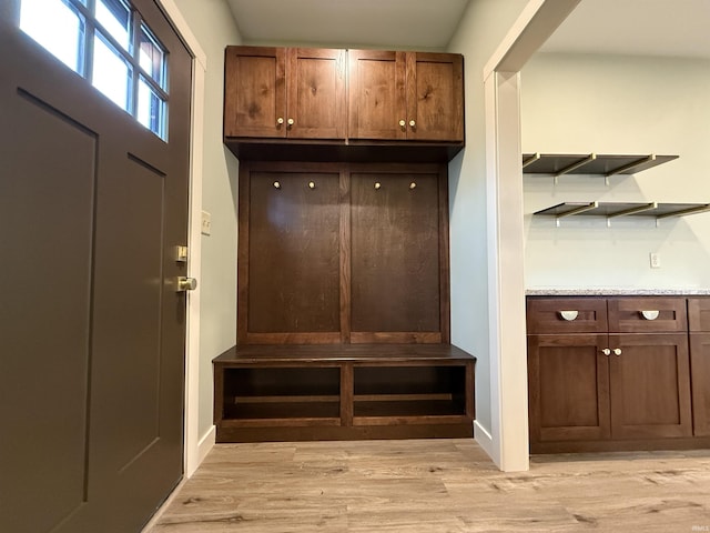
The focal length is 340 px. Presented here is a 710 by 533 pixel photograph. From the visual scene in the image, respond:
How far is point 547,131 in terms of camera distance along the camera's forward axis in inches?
92.9

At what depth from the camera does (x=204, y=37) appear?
1.76m

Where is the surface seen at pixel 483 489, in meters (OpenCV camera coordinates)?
(0.57, 1.00, 1.52)

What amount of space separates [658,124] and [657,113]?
81mm

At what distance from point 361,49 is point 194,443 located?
8.62 feet

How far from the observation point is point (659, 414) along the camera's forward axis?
5.87ft

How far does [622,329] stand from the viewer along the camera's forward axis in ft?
5.88

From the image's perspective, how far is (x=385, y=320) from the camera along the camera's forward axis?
245 centimetres

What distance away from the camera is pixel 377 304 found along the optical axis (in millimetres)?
2449

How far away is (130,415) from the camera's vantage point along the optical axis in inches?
46.4

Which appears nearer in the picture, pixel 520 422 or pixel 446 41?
pixel 520 422

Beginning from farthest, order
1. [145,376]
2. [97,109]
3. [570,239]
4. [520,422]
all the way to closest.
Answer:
[570,239] → [520,422] → [145,376] → [97,109]

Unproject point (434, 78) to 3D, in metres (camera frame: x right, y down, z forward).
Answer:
(0.50, -1.19, 2.14)

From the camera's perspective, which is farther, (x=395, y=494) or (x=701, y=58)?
(x=701, y=58)

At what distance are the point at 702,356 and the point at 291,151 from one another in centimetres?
264

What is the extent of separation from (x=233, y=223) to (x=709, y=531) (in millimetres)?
2704

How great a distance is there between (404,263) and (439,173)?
2.34ft

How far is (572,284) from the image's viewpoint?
235 centimetres

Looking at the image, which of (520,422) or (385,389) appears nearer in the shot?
(520,422)

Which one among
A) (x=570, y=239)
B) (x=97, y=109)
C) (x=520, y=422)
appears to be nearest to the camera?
(x=97, y=109)

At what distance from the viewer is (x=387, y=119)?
6.91 feet

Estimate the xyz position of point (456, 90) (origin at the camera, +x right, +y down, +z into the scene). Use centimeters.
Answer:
(64, -111, 214)

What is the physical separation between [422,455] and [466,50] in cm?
240
